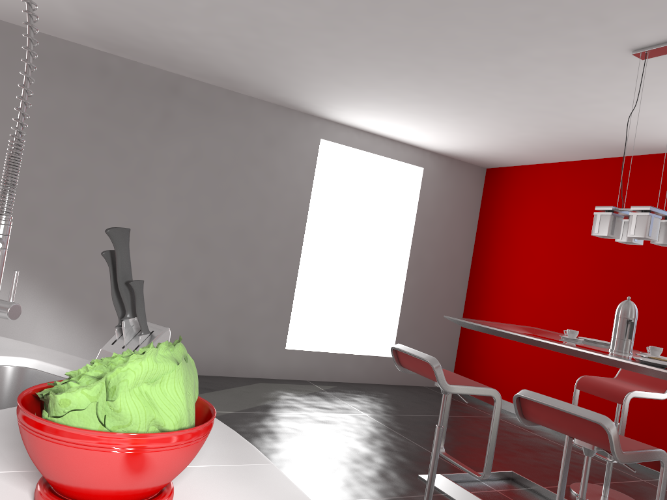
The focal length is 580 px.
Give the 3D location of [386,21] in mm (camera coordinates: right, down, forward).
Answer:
(300, -1288, 3260)

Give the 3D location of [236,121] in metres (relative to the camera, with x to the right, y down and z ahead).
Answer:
(-0.89, -1.18, 5.28)

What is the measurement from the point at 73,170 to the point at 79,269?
796 millimetres

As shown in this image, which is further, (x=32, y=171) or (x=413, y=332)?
(x=413, y=332)

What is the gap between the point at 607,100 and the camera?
12.9 ft

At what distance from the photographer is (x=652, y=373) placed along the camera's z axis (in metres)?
2.44

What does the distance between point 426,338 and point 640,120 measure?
3244 millimetres

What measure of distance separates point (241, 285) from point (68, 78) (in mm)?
2255

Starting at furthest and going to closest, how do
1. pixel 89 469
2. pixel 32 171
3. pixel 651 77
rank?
pixel 32 171 → pixel 651 77 → pixel 89 469

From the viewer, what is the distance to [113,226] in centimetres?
482

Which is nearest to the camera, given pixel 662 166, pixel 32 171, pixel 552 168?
pixel 32 171

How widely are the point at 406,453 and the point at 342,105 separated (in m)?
2.95

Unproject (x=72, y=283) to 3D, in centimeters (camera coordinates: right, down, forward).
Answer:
(-212, 27, 470)

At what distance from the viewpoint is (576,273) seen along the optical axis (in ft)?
18.0

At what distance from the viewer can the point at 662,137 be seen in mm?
4507

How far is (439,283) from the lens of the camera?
6555 millimetres

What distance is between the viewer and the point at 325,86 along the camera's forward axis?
4665 mm

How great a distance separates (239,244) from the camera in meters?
5.37

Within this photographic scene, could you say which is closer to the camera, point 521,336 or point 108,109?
point 521,336

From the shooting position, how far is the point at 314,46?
12.5ft

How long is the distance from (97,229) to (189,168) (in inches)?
36.9

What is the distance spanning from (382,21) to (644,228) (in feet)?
5.81

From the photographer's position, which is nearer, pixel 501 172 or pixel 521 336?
pixel 521 336
